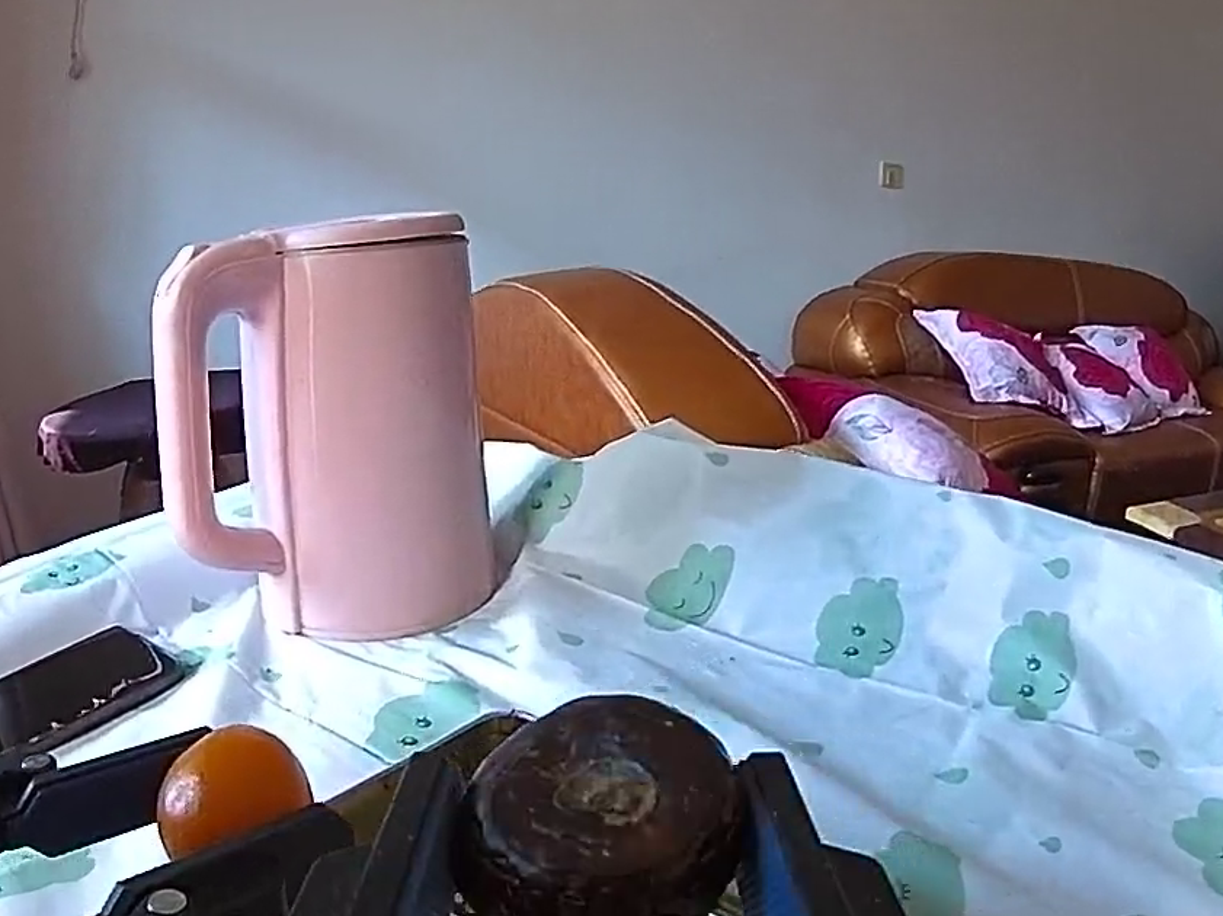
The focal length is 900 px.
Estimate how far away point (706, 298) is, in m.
2.667
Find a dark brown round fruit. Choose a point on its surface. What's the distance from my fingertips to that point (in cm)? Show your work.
Where the fingertips would meet: pixel (597, 794), depth ≈ 12.9 cm
Dark brown round fruit: pixel (602, 835), depth ≈ 10.1 cm
Ahead = object depth - fingertip depth = 10.1 - 12.9 = -2.8 cm
Right of the fingertips ≈ 0.0 cm
Down from the fingertips ≈ -0.3 cm
Straight-line distance = sqrt(ahead^2 + right^2 + down^2) = sqrt((-2.8)^2 + 0.0^2 + (-0.3)^2) = 2.8 cm
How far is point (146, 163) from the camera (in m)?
1.995
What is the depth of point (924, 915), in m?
0.261
